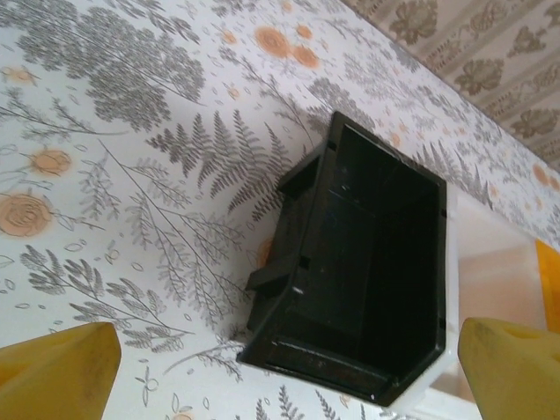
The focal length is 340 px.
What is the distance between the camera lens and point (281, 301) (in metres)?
0.19

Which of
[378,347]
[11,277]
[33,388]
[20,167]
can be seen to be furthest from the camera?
[378,347]

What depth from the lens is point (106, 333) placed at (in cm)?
8.9

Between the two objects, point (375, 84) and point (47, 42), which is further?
point (375, 84)

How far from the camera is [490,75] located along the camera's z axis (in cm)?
52.9

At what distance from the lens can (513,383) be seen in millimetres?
73

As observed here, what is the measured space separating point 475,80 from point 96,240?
58.4 cm

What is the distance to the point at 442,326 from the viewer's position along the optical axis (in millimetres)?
229

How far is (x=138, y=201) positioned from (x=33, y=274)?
76 mm

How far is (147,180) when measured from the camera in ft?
0.82

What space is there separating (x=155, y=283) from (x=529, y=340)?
0.21 metres

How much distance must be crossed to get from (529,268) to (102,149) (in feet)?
1.24

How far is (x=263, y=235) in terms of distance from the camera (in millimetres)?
280

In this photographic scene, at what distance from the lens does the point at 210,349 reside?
23.0 centimetres

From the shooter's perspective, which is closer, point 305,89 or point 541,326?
point 541,326

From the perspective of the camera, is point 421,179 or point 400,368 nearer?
point 400,368

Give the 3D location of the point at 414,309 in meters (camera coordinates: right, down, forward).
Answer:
(0.098, 0.073, 0.248)

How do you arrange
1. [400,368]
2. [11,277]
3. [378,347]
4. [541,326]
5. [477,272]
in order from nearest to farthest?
[11,277] → [400,368] → [378,347] → [541,326] → [477,272]

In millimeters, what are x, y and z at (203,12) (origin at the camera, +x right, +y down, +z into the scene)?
(-75, -194, 335)

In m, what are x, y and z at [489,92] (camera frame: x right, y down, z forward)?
(0.341, -0.191, 0.552)

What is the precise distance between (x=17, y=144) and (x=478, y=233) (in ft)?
1.27

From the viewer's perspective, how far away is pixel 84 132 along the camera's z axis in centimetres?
24.1

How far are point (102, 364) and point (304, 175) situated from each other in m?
0.20
